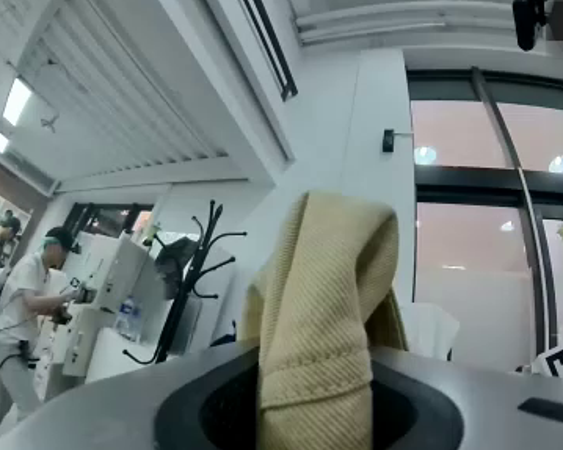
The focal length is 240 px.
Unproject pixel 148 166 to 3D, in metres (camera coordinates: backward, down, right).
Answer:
(-2.690, -0.710, -1.653)

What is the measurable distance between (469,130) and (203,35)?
2376 mm

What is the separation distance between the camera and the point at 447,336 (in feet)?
2.835

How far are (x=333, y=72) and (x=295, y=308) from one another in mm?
3050

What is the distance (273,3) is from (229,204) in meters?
2.330

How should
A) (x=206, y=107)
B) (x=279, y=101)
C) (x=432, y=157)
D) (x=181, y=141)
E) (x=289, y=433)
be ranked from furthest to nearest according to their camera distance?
(x=181, y=141), (x=432, y=157), (x=279, y=101), (x=206, y=107), (x=289, y=433)

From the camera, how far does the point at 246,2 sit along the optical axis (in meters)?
1.571

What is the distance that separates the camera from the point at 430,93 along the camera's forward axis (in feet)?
7.518

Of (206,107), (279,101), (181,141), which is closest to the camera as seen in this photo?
(206,107)

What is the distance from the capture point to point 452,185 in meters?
1.598

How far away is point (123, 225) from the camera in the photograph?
10.093 feet

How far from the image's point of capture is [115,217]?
3292mm

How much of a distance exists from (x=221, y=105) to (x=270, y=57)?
1.220 metres

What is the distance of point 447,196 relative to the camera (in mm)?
1654

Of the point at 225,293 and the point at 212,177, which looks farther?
the point at 212,177

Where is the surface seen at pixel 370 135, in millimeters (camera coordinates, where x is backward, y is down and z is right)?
(-1788, -736, 728)

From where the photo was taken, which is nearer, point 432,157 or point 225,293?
point 225,293

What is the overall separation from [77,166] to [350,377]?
185.19 inches

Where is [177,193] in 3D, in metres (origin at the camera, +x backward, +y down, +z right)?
(-2.345, -0.322, -1.073)

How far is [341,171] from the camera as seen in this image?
1.723 metres

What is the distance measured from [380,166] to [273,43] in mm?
1638

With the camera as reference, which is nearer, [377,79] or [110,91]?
[110,91]

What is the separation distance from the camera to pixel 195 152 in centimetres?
222.5
